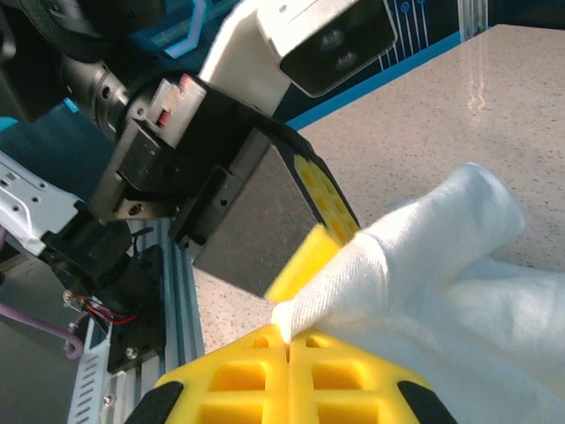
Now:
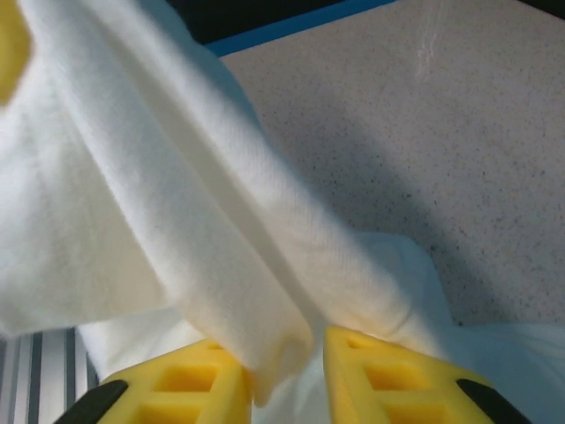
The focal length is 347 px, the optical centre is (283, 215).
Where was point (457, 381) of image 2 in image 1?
on the gripper
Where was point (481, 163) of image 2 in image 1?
[542, 193]
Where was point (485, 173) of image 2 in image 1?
[548, 202]
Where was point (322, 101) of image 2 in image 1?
[369, 162]
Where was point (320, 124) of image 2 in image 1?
[369, 183]
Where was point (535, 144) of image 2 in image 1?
out of view
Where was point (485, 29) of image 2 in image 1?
[525, 63]
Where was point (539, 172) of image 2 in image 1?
out of view
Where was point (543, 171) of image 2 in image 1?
out of view
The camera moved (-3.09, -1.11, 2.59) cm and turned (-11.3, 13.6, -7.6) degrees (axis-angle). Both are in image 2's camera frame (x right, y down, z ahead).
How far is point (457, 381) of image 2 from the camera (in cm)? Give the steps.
Match in image 1: it moves with the camera, so can't triangulate
Depth by eye ≈ 6.3 cm
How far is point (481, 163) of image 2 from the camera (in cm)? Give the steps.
Match in image 1: (542, 193)
Lens distortion: small
Corrected for the turn = (542, 193) rotated by (11.3, -13.6, 7.6) degrees = (440, 156)
Shift in x = 440 - 481 = -41 px
Pixels from centre = 440 - 283 = 157 px
Depth = (focal length · move right - pixels from centre · move ahead) / shift = (347 · (-3.09) - 157 · 2.59) / (-41) = (-1072.23 - 406.63) / (-41) = -1478.86 / (-41) = 36.1 cm
